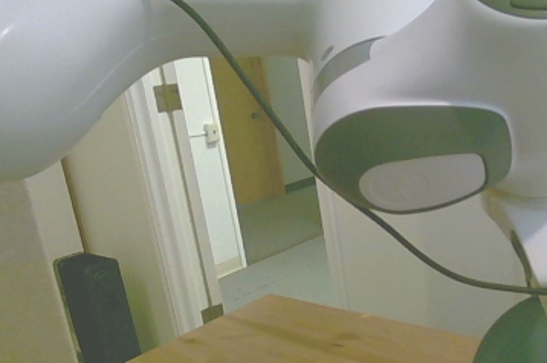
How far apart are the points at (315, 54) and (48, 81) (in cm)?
15.6
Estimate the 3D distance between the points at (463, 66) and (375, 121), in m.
0.05
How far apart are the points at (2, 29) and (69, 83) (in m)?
0.04
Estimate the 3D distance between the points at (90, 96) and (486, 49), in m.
0.21
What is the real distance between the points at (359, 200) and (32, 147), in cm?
17.6
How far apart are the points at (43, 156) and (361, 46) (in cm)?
18.3
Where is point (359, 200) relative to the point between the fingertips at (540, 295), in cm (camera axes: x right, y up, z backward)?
-17.2, 8.0, 21.6
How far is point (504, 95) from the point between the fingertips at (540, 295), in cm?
31.0
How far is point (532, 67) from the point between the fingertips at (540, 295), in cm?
32.4
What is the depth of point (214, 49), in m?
0.39
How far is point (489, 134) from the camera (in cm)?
30.9
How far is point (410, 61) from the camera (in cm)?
30.6
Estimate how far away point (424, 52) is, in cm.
30.2
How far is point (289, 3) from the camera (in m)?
0.38
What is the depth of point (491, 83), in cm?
29.8
